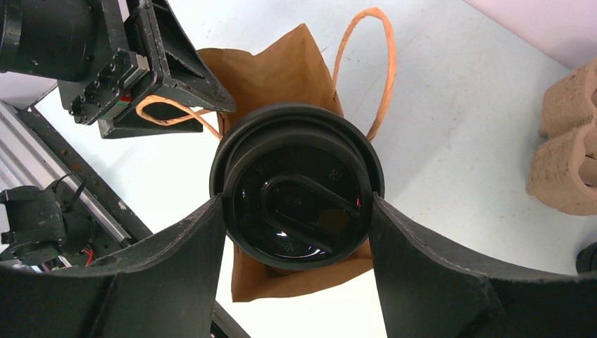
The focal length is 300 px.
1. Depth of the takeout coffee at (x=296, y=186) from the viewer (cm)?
Roughly 14.0 cm
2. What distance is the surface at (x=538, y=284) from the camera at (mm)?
Roughly 44 mm
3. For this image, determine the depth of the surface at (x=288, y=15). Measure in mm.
Roughly 585 mm
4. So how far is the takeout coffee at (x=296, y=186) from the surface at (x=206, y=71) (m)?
Roughly 0.141 m
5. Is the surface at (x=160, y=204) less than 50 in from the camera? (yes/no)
Yes
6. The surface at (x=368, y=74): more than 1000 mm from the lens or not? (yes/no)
No
